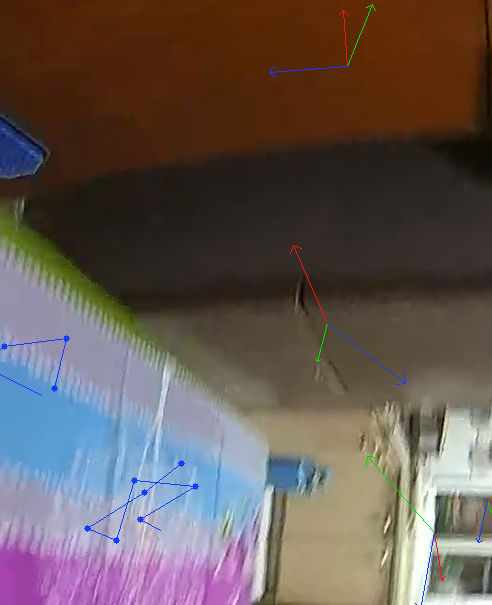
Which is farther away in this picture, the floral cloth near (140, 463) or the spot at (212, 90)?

spot at (212, 90)

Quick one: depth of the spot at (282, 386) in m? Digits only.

1.283

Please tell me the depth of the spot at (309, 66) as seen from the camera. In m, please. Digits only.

0.789

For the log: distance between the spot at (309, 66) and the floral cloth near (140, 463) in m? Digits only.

0.599

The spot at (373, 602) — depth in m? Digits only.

2.784

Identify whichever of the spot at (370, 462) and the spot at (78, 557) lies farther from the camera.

spot at (370, 462)

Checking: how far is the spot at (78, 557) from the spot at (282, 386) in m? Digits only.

0.908

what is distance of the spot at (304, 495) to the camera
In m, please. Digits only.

3.205

